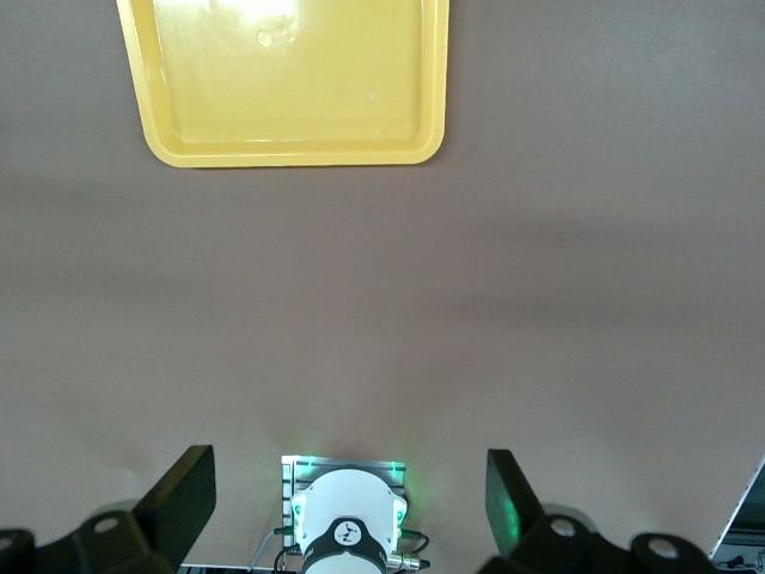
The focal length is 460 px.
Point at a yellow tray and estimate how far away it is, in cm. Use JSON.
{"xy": [287, 84], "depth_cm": 51.6}
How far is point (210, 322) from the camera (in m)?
0.635
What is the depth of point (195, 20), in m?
0.491
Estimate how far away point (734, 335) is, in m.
0.651
